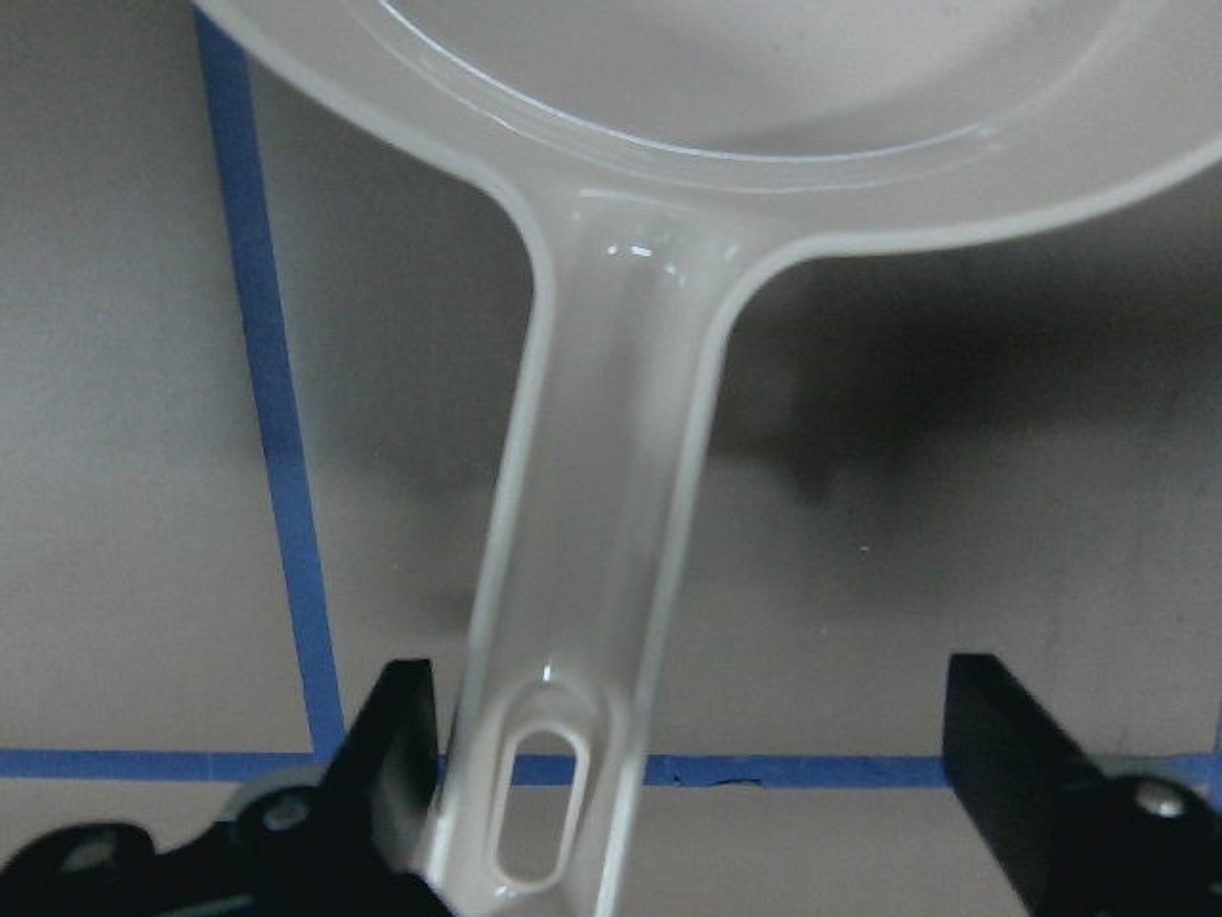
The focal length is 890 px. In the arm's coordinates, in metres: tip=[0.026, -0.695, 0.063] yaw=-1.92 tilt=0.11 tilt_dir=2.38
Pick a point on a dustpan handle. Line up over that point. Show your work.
Dustpan handle: pixel (575, 575)
Where the gripper would land: (690, 539)
Error right in the image ~ -0.022 m
Error up in the image ~ 0.012 m (measured in the arm's xy plane; from this camera angle, the point appears below the landing spot)
Image right, in the arm's axes = (cos(yaw), sin(yaw)) = (cos(-1.92), sin(-1.92)) = (-0.342, -0.940)
Image up, in the arm's axes = (-sin(yaw), cos(yaw)) = (0.940, -0.342)
Move = error right * image right + error up * image up = -0.022 * (-0.342, -0.940) + 0.012 * (0.940, -0.342) = (0.019, 0.017) m
Target = tip + move = (0.026, -0.695) + (0.019, 0.017) = (0.045, -0.678) m
Length of the move = sqrt(0.019**2 + 0.017**2) = 0.025 m
Lined up before the move (within 0.02 m)? 0.025 >= 0.02, so no
